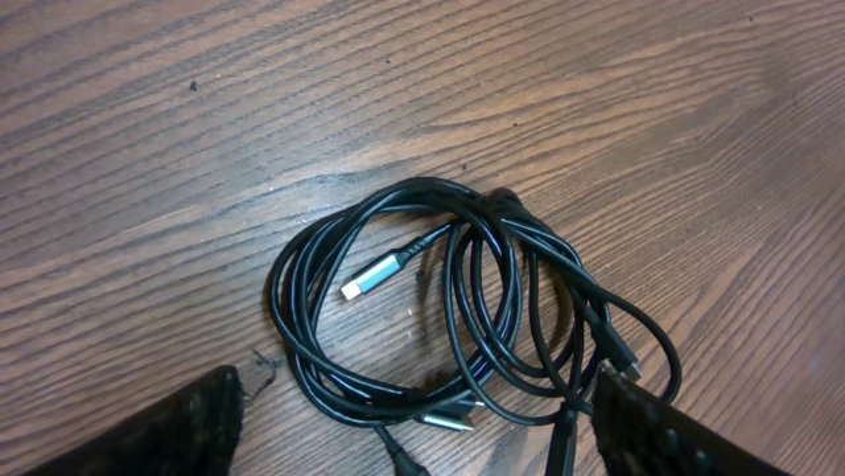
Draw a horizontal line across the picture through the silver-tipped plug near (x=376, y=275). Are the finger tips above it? no
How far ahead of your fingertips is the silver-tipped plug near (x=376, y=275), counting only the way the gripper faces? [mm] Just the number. 94
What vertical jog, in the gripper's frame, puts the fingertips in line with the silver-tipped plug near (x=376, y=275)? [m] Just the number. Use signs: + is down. 0.027
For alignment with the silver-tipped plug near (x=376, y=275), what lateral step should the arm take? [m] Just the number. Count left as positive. 0.020
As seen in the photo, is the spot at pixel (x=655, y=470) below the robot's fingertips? yes
